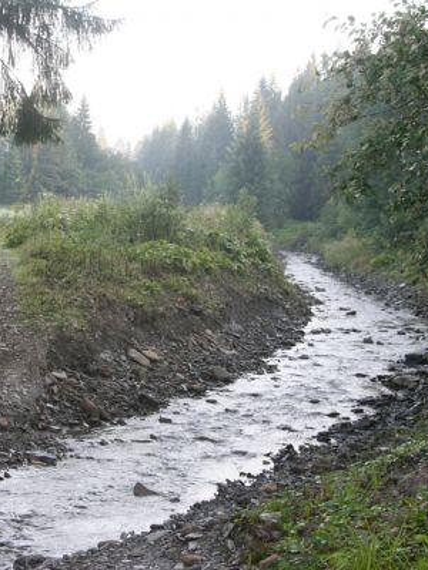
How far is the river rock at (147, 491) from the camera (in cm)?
764.5
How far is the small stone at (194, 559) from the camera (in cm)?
557.4
